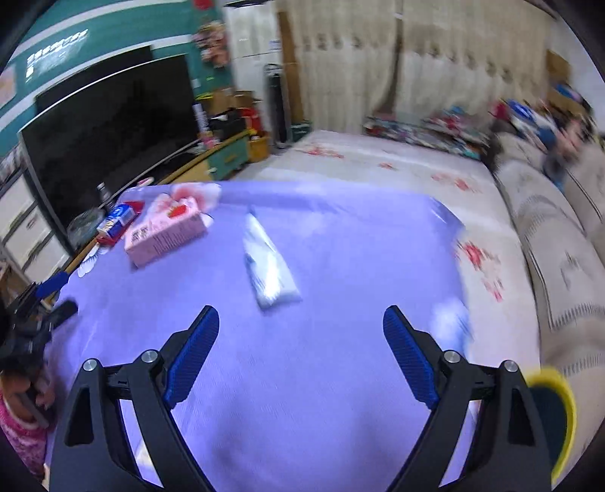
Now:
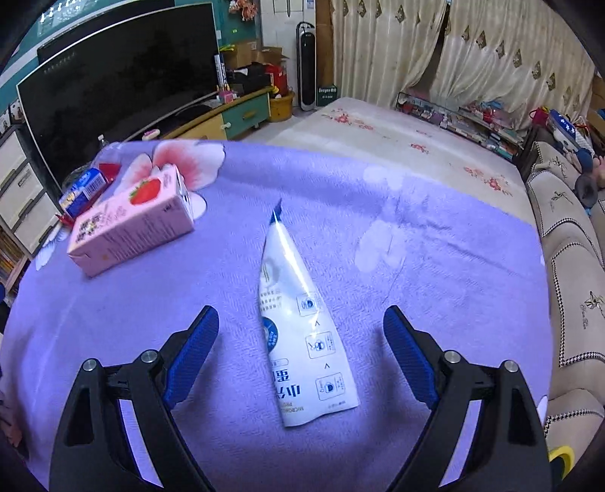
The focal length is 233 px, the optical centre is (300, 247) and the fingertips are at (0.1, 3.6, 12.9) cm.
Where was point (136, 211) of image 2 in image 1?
[174, 221]
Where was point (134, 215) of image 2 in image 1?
[173, 223]
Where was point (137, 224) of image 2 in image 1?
[175, 229]
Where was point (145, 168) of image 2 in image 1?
[165, 203]
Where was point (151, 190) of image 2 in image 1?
[181, 209]
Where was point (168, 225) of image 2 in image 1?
[193, 229]
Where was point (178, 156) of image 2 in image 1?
[189, 192]
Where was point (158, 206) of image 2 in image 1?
[188, 218]
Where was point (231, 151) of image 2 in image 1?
[226, 186]
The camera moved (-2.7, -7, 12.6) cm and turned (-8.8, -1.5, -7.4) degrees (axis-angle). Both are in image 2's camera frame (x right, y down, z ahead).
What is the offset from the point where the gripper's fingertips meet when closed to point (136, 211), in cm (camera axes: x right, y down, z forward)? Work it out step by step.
In image 1: (174, 221)
Lens distortion: too large to triangulate
Depth ≈ 14.2 cm
Right of the camera ≈ -12.4 cm
Down from the camera ≈ -2.7 cm
Offset = (right, down, depth) − fingertips = (-12.4, -2.7, 14.2) − (0.1, 3.6, 12.9) = (-12.5, -6.3, 1.3) cm
Would the fingertips close on that exact spot? no
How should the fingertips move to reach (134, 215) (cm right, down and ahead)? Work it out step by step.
In image 1: (173, 223)
Lens distortion: too large to triangulate
Depth ≈ 14.2 cm
Right of the camera ≈ -12.5 cm
Down from the camera ≈ -2.4 cm
Offset = (right, down, depth) − fingertips = (-12.5, -2.4, 14.2) − (0.1, 3.6, 12.9) = (-12.6, -6.0, 1.3) cm
Would the fingertips close on that exact spot? no
